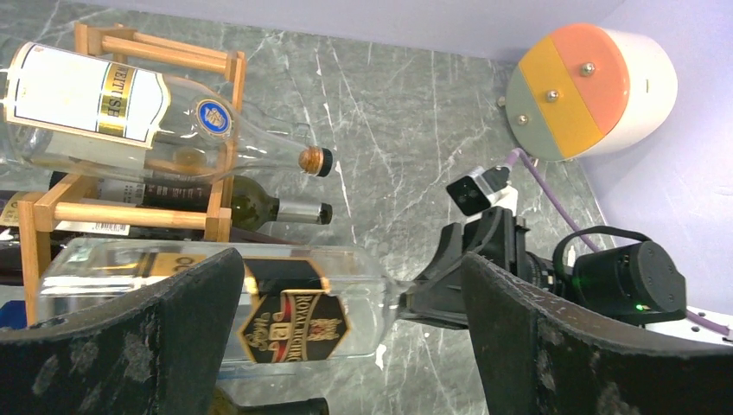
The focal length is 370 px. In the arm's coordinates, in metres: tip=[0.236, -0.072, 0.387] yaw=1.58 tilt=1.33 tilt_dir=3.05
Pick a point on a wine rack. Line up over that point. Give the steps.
Wine rack: pixel (47, 207)
Spot straight below the gripper: (299, 294)
Offset right in the image ≈ -0.157 m
Offset up in the image ≈ 0.052 m
Image right, in the arm's axes = (cos(yaw), sin(yaw)) = (cos(1.58), sin(1.58)) = (-0.009, 1.000)
Image up, in the arm's axes = (-sin(yaw), cos(yaw)) = (-1.000, -0.009)
Move = offset right × image right + offset up × image up = -0.157 × (-0.009, 1.000) + 0.052 × (-1.000, -0.009) = (-0.051, -0.157) m
Goal = tip + move = (0.236, -0.072) + (-0.051, -0.157) = (0.185, -0.229) m
Length of the move = √((-0.051)² + (-0.157)²) = 0.165 m
Lined up before moving (within 0.02 m)? 0.165 ≥ 0.02, so no
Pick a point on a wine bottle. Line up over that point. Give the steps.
Wine bottle: pixel (149, 129)
Spot straight below the gripper: (299, 294)
Offset right in the image ≈ -0.108 m
Offset up in the image ≈ 0.110 m
Image right, in the arm's axes = (cos(yaw), sin(yaw)) = (cos(1.58), sin(1.58)) = (-0.009, 1.000)
Image up, in the arm's axes = (-sin(yaw), cos(yaw)) = (-1.000, -0.009)
Move = offset right × image right + offset up × image up = -0.108 × (-0.009, 1.000) + 0.110 × (-1.000, -0.009) = (-0.109, -0.109) m
Goal = tip + move = (0.236, -0.072) + (-0.109, -0.109) = (0.127, -0.181) m
Length of the move = √((-0.109)² + (-0.109)²) = 0.154 m
Lined up before moving (within 0.02 m)? 0.154 ≥ 0.02, so no
